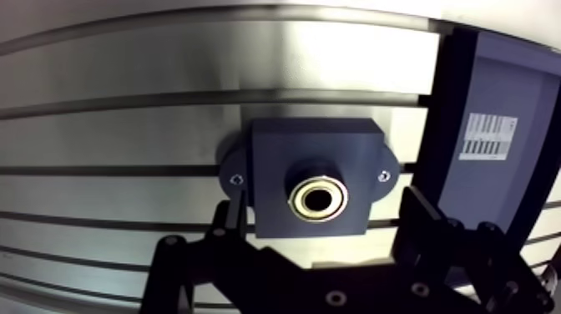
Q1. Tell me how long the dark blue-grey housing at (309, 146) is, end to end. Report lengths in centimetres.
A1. approx. 11.7 cm

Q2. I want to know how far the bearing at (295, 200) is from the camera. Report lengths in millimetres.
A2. approx. 183 mm

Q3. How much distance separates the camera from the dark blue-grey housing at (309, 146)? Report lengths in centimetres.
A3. approx. 17.5 cm

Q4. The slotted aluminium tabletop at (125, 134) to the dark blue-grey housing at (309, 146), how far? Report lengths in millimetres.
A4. approx. 118 mm

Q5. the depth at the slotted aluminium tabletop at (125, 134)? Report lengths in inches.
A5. approx. 7.7 in

